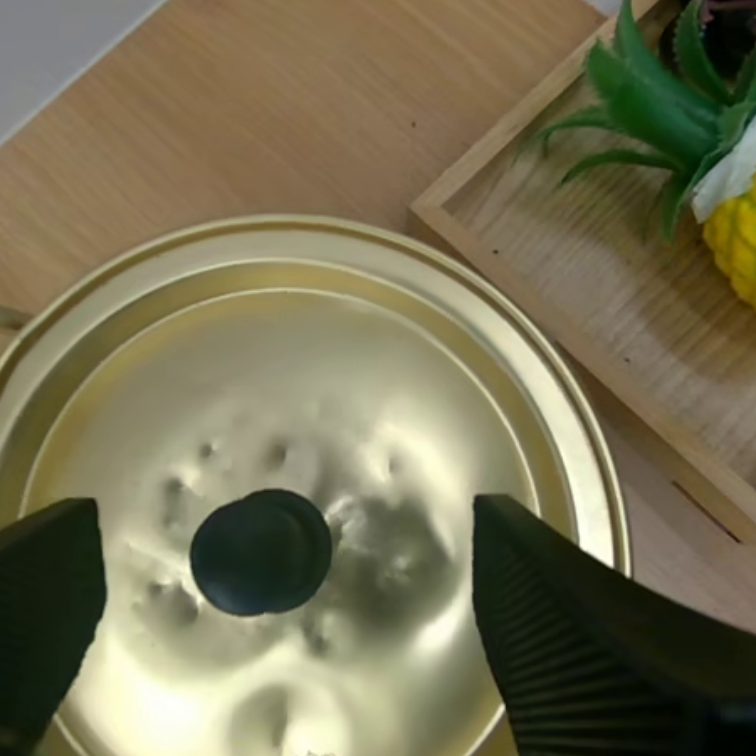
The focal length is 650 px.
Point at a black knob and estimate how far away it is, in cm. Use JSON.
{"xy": [259, 550], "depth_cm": 12.9}
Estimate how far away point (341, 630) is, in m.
0.147
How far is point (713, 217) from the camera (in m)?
0.199
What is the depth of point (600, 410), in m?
0.226
